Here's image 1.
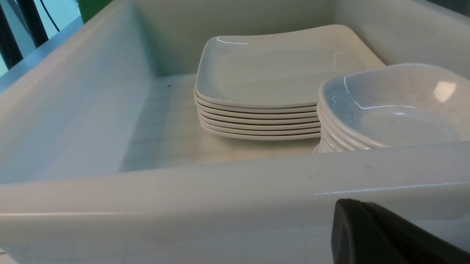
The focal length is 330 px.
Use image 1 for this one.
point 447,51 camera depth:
0.306 m
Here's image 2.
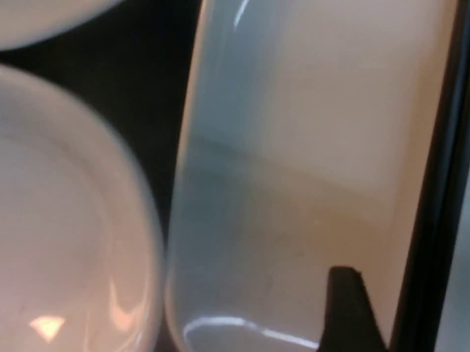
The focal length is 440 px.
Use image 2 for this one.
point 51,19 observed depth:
0.129 m
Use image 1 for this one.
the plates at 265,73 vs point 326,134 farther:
The plates at 265,73
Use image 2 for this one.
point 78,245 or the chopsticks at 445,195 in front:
The chopsticks at 445,195
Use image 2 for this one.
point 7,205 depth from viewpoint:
0.174 m
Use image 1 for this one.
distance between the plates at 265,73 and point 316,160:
0.315 m
